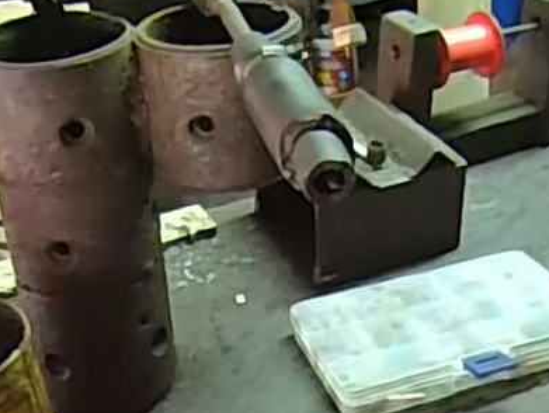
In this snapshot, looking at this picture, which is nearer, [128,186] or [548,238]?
[128,186]

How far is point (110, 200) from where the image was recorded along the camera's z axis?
484mm

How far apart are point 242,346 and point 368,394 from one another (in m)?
0.105

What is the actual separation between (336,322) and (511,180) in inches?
10.47

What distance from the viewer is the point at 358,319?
59.0 cm

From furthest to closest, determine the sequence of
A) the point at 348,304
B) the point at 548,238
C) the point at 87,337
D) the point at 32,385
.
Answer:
1. the point at 548,238
2. the point at 348,304
3. the point at 87,337
4. the point at 32,385

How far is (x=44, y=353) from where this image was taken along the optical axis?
52.9 cm

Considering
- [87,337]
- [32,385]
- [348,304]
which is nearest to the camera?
[32,385]

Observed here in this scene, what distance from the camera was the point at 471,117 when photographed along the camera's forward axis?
78.7cm

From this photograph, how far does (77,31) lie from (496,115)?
414 mm

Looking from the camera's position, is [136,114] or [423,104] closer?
[136,114]

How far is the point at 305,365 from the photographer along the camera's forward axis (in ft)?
1.911

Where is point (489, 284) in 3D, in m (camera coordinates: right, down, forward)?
(0.144, 0.052, 0.624)

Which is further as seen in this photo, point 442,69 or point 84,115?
point 442,69

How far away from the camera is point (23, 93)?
1.458ft

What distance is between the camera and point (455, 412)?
21.89 inches

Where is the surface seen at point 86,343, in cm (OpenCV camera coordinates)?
(-10.8, 7.8, 51.8)

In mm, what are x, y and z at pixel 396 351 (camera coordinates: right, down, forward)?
(74, 88, 561)

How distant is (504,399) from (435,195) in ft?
0.539

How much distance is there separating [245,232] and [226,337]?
0.426 feet

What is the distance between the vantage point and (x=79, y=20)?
0.509 m

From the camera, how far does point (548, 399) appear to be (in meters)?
0.551

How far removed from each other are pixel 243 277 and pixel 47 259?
0.208 meters
